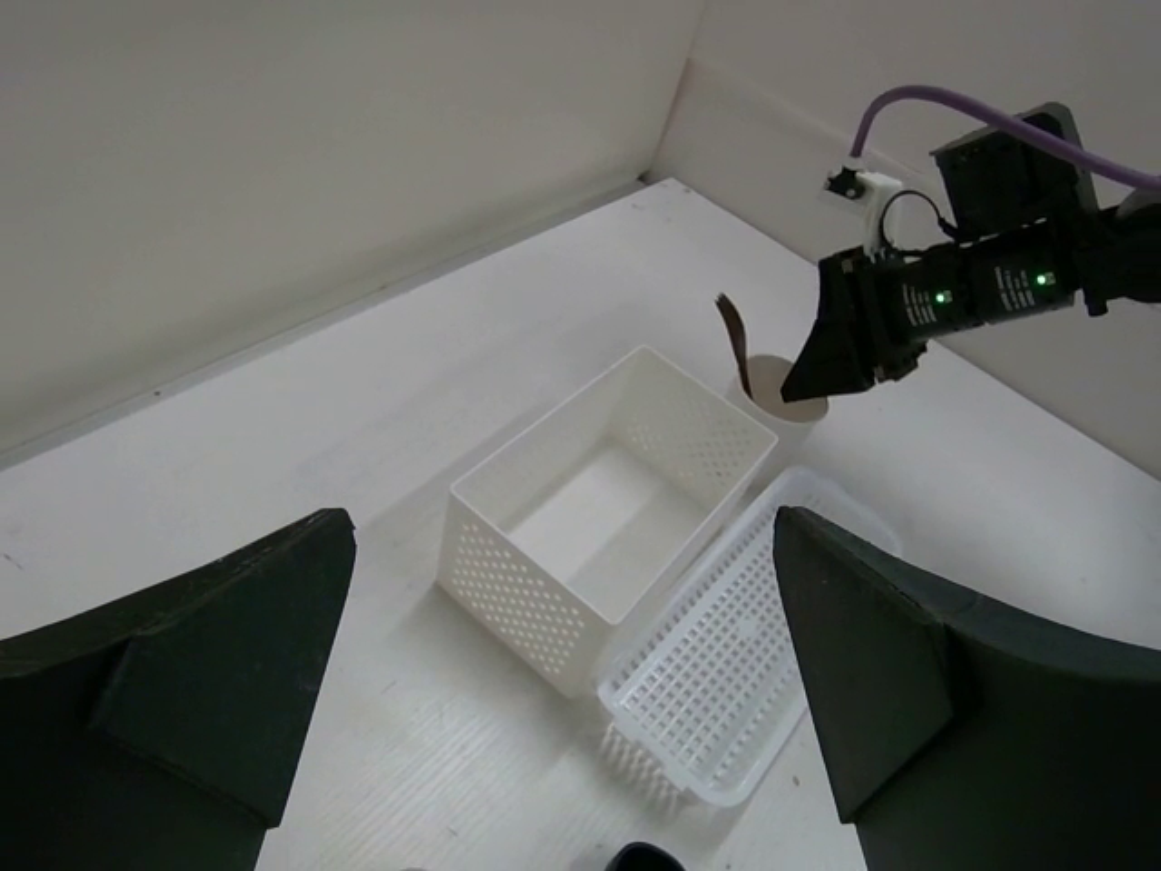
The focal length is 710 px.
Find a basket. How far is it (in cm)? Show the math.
Location: (577, 525)
Endpoints: (489, 628), (690, 380)
Size in pixels = √((690 − 489)² + (628 − 380)²) = 319 px
Real size ≈ 22.0 cm
Depth = focal length × real size / size in pixels = 710 × 22.0 / 319 = 49.0 cm
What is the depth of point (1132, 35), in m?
0.601
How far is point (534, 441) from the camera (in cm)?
45.6
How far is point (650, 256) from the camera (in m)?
0.787
